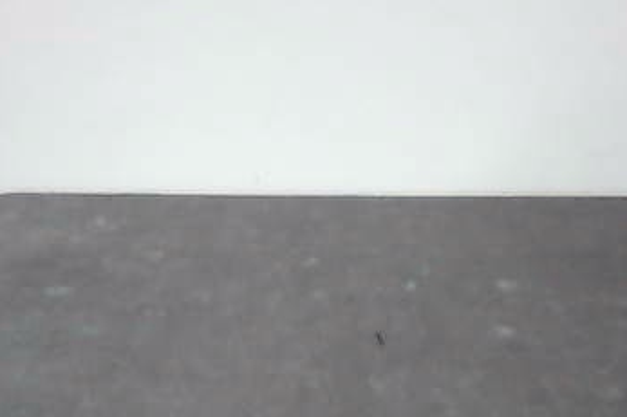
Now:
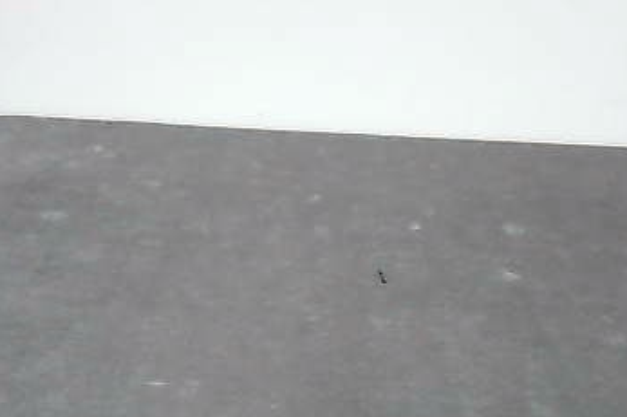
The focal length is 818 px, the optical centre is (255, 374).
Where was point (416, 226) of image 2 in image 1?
[412, 286]
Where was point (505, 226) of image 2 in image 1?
[498, 282]
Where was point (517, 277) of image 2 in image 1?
[513, 333]
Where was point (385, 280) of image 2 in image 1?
[383, 342]
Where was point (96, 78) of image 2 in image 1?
[97, 155]
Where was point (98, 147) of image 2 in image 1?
[100, 220]
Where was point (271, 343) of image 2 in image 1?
[273, 411]
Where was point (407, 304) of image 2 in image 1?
[405, 365]
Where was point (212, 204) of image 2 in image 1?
[212, 273]
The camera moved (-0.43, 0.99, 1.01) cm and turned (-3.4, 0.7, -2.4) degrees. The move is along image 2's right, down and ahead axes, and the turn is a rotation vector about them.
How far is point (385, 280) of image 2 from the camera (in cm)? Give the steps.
Match in image 1: (383, 342)
Lens distortion: small
Corrected for the turn = (383, 342) rotated by (3.4, -0.7, 2.4) degrees = (376, 299)
Parallax in y = 299 - 280 = 19 px
Pixels from centre = 299 - 374 = -75 px
Depth = (focal length × move down - pixels from centre × move ahead) / parallax = (818 × 0.99 - (-75) × 1.01) / 19 = (809.82 - (-75.75)) / 19 = 885.57 / 19 = 46.6 cm
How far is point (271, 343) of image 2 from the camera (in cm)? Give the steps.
Match in image 1: (273, 411)
Lens distortion: small
Corrected for the turn = (273, 411) rotated by (3.4, -0.7, 2.4) degrees = (262, 363)
Parallax in y = 363 - 343 = 20 px
Pixels from centre = 363 - 374 = -11 px
Depth = (focal length × move down - pixels from centre × move ahead) / parallax = (818 × 0.99 - (-11) × 1.01) / 20 = (809.82 - (-11.11)) / 20 = 820.93 / 20 = 41.0 cm
